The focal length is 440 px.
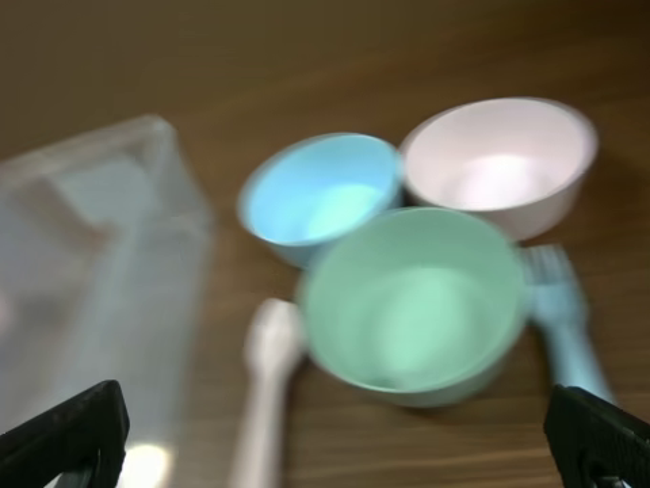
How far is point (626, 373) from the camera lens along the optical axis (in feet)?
0.68

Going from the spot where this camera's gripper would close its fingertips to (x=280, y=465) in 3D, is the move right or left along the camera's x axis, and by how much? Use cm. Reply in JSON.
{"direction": "left", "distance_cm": 2.8}

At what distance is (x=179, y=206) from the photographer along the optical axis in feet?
1.15

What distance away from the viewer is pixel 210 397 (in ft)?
0.93

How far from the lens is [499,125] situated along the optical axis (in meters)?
0.33

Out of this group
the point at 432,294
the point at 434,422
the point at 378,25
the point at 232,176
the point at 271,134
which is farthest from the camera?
the point at 378,25

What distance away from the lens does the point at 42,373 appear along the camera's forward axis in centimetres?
35.5

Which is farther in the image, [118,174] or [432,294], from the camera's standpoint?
[118,174]

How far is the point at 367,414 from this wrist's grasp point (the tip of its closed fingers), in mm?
159

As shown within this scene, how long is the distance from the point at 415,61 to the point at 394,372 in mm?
384

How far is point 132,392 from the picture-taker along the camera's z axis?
0.31 m

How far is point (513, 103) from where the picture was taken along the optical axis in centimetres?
31.4

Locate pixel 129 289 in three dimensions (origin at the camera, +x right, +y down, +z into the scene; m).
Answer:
(-0.169, 0.039, 0.390)

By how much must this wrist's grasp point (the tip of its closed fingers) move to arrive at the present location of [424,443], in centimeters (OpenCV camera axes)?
(4.6, 6.7, 12.6)

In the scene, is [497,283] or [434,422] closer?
[434,422]

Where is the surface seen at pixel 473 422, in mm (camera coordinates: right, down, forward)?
(76, 91, 219)

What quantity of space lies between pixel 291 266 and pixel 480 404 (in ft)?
0.56

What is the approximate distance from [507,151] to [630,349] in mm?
178

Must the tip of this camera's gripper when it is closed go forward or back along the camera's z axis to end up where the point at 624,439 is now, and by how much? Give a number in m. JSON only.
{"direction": "back", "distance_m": 0.026}

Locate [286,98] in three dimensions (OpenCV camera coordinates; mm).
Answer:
(-47, -180, 546)

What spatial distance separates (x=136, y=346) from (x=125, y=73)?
425 millimetres

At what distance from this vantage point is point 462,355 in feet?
0.80

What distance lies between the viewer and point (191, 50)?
0.58 metres

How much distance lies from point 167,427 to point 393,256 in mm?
180

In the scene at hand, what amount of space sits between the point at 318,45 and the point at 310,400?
46.9 cm

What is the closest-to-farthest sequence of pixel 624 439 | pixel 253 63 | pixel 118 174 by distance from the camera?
pixel 624 439 → pixel 118 174 → pixel 253 63

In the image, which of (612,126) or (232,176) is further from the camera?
(232,176)
